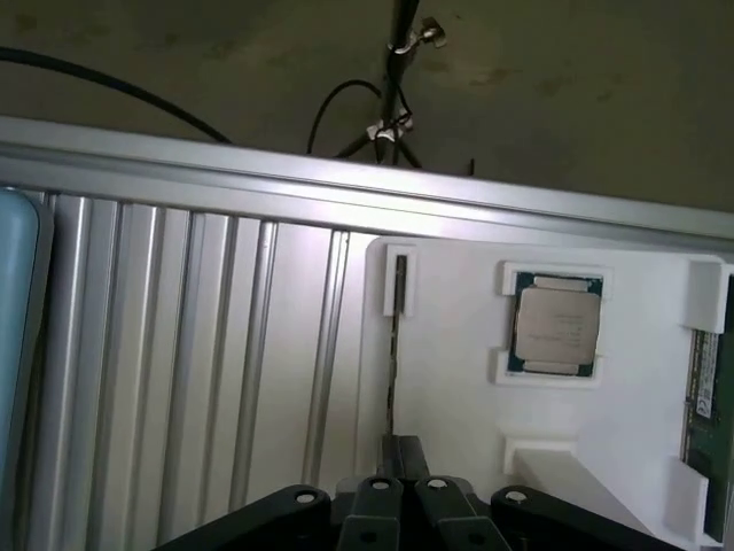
the square silver processor located at column 556, row 327 depth estimate (centimeters) = 22.9
true width of the square silver processor located at column 556, row 327 (centimeters) = 4.2
the small white rectangular bracket located at column 408, row 251 distance to camera (centimeters) = 21.6
